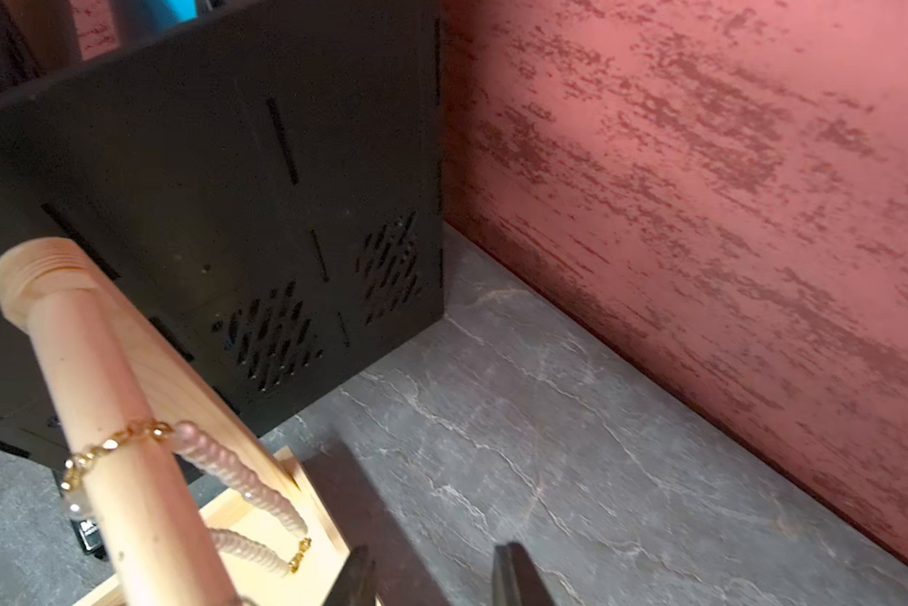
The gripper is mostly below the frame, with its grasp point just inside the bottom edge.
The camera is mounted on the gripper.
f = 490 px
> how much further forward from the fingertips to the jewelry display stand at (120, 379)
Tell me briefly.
I'd say 3.8 centimeters.
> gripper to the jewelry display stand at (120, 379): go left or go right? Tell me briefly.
My answer: left.
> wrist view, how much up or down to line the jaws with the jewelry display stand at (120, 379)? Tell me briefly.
1.5 centimeters up relative to the gripper axis.
